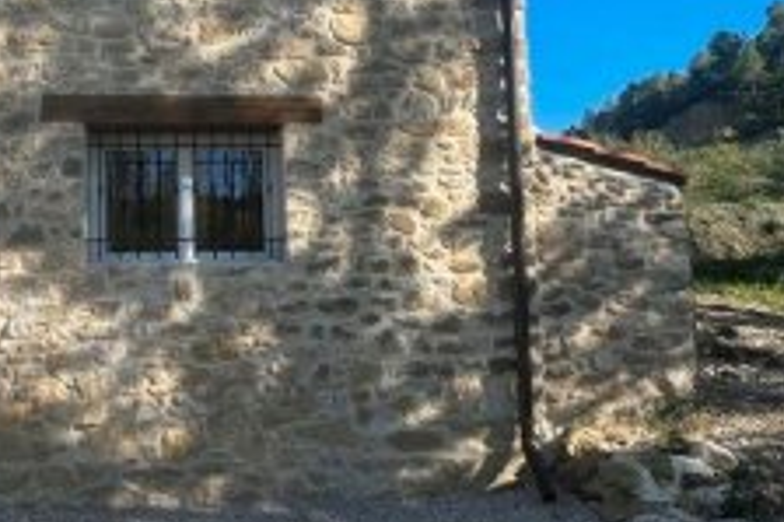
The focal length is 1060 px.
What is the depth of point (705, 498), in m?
6.441
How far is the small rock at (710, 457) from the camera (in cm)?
689.5
